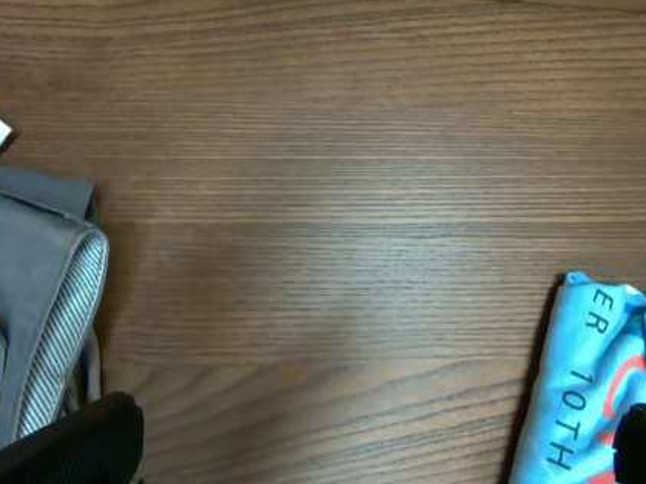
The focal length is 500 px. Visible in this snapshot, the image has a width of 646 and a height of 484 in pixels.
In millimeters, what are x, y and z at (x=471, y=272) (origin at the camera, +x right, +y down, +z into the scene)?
(101, 20, 331)

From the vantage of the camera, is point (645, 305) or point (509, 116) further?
point (509, 116)

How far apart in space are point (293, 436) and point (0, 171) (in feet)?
0.720

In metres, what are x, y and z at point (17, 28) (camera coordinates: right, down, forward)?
(-0.190, -0.134, 0.338)

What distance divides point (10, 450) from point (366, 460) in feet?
0.911

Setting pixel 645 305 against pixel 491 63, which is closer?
pixel 645 305

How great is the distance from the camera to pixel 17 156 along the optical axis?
0.331 m

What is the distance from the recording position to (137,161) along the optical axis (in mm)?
332

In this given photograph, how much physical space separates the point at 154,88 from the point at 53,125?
0.066 meters

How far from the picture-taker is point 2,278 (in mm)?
223

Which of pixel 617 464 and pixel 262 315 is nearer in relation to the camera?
pixel 617 464

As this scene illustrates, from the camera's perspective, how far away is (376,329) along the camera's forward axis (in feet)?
1.070

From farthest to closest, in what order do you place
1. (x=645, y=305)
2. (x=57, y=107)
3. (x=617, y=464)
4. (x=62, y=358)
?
(x=57, y=107), (x=645, y=305), (x=62, y=358), (x=617, y=464)

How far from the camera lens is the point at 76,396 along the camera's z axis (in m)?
0.288

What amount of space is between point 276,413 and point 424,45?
267mm

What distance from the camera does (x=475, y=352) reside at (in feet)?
1.071

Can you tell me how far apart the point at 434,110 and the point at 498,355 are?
0.570ft

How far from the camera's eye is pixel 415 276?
0.330 m

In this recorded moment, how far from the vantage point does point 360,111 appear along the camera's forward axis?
0.340 metres

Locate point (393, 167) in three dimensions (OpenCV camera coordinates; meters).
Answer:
(0.049, -0.051, 0.337)

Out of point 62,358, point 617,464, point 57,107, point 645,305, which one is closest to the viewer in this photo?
point 617,464

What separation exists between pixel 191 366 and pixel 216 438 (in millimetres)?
47

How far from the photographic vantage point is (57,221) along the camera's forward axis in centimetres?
22.8
